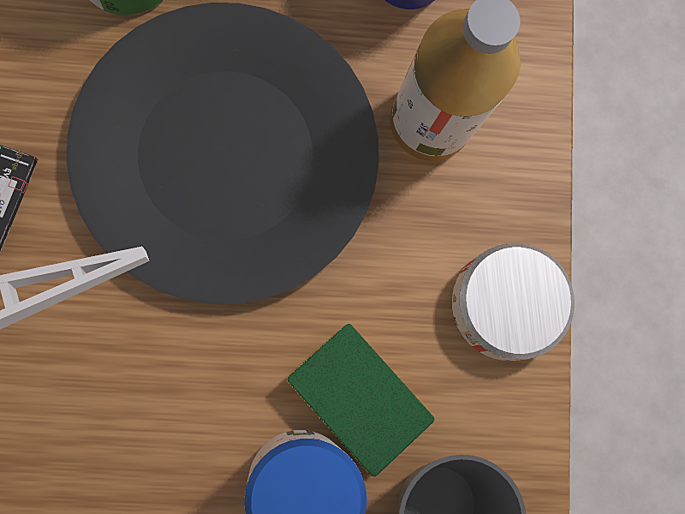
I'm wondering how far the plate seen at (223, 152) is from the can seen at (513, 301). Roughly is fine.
241 mm
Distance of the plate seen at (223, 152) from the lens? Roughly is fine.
662 mm
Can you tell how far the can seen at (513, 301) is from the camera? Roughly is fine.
633 mm
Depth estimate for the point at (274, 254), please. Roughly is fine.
648 mm
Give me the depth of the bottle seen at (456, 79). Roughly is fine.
532 mm
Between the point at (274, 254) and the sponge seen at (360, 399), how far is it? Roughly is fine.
123 mm
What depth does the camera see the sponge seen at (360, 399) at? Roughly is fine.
618 mm
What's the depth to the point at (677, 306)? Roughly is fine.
1580 mm
